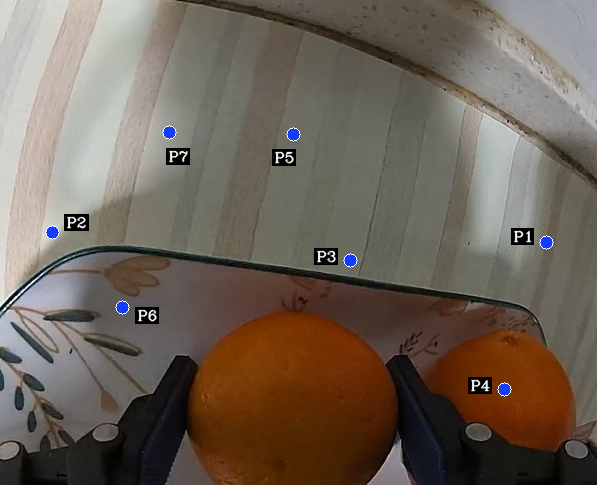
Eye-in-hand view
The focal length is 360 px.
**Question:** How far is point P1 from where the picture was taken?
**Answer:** about 17.7 centimetres

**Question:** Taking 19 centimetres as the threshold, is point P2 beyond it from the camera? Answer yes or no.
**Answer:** no

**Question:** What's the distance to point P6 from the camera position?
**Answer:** about 10.5 centimetres

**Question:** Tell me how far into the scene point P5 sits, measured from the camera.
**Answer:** about 12.9 centimetres

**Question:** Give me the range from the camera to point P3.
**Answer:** about 14.2 centimetres

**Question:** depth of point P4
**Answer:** about 9.4 centimetres

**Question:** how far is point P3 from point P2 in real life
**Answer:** about 11.6 centimetres

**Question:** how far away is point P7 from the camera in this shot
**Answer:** about 11.7 centimetres

